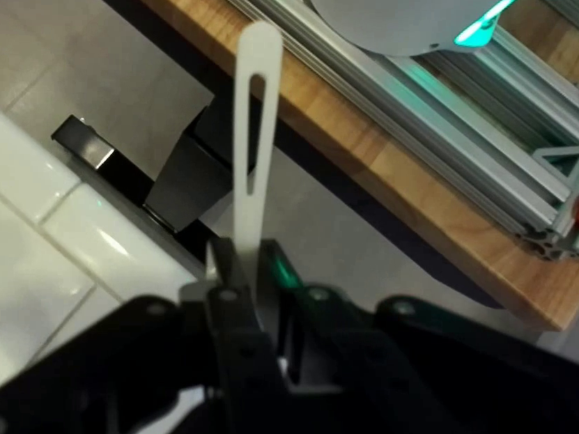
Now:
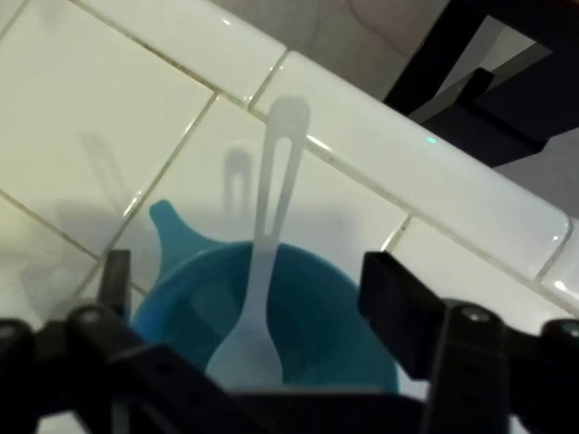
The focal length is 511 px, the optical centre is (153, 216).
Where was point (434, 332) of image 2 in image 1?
on the gripper
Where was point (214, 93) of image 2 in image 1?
out of view
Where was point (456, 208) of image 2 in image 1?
out of view
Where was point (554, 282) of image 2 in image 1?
[53, 225]
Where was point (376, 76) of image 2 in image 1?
hidden
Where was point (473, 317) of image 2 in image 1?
on the gripper
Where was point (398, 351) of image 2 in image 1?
on the gripper
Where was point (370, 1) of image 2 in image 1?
hidden
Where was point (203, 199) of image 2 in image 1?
out of view
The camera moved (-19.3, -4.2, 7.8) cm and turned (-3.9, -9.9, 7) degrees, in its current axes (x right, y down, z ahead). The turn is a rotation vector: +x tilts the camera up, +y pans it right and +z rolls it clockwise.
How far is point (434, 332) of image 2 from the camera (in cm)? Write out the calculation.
Same point in image 1: it moves with the camera, so can't triangulate
Depth ≈ 12.4 cm
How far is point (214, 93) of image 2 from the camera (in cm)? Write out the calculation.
Same point in image 1: out of view, so can't triangulate
Depth ≈ 25.9 cm
